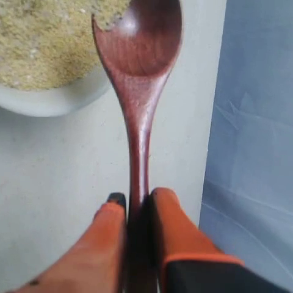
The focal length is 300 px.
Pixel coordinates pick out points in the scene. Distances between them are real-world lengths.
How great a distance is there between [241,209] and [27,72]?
699 millimetres

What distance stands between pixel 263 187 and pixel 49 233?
20.76 inches

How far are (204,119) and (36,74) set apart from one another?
379 millimetres

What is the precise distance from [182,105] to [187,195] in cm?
22.9

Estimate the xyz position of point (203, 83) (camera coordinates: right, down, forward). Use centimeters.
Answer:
(8.4, -9.3, 44.4)

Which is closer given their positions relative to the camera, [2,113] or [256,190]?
[2,113]

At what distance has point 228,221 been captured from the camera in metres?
0.81

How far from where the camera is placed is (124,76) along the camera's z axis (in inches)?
4.50

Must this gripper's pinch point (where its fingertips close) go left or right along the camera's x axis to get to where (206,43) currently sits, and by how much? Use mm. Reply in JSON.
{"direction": "right", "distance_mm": 82}

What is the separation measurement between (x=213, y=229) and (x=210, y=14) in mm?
627

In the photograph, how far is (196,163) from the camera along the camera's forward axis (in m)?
0.56

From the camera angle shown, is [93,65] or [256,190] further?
[256,190]

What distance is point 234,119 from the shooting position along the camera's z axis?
63.9 cm

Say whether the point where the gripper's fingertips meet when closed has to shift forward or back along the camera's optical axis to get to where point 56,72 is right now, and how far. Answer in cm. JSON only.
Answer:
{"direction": "forward", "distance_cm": 4.5}

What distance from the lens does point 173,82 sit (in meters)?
0.37

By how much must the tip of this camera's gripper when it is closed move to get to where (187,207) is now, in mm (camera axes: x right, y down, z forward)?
(83, 94, 491)

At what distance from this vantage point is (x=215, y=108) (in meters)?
0.65

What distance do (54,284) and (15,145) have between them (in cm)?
17.5

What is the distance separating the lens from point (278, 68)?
0.53 metres

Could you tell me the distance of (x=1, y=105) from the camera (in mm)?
132

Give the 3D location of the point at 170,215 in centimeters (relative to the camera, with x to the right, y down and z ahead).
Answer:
(0.8, 2.2, 9.6)

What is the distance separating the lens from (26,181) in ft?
0.79

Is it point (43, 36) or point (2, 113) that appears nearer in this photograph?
point (43, 36)

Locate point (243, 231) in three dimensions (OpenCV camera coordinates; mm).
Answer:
(246, 215, 790)

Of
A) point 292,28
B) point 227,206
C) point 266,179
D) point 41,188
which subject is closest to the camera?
point 41,188

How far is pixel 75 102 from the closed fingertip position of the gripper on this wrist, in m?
0.09

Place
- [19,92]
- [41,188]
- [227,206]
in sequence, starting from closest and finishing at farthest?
[19,92]
[41,188]
[227,206]
